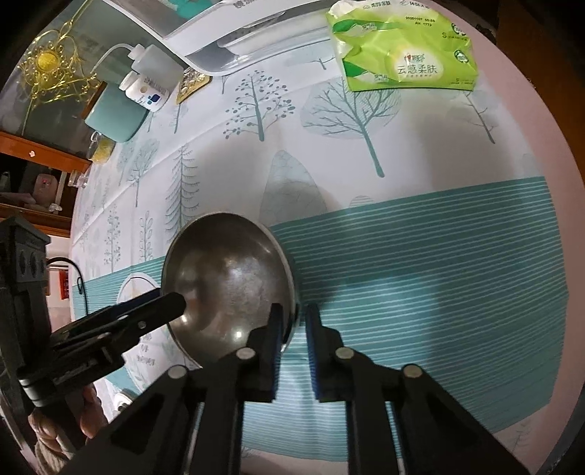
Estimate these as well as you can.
<question>Which one is closer up, the spot at pixel [329, 235] or the spot at pixel [105, 200]? Answer in a sentence.</question>
<answer>The spot at pixel [329, 235] is the nearer one.</answer>
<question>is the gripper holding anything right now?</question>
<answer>nothing clearly, the jaws look open</answer>
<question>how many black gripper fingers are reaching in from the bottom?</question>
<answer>there are two black gripper fingers.</answer>
<question>Please report the distance between the lens and the point at [146, 91]. Report lengths in centimetres. Tell me briefly.</question>
<answer>24.8 centimeters, roughly.</answer>
<question>Between the spot at pixel [329, 235] and the point at [146, 91], what's the distance in centimetres? Tell me briefly.</question>
<answer>39.8 centimeters</answer>
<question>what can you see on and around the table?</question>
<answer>there's a round grey metal dish, a bright green patterned item, a teal and white pump bottle, a gold wire decoration and a cloth printed with trees.</answer>
